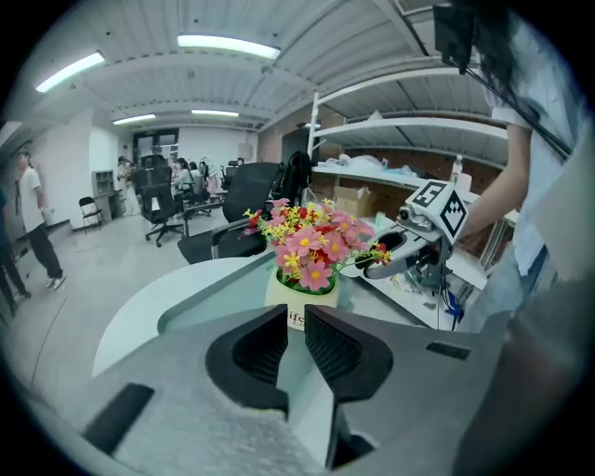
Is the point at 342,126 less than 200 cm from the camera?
yes
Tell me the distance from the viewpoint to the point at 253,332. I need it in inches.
The point at 253,332 sits about 2.6 in away.
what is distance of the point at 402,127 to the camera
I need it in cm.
Close to 76.0 cm.
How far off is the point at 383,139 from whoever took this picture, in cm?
113.0 cm, roughly.
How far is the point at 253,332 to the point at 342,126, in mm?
approx 1606 mm
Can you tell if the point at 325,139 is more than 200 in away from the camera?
no
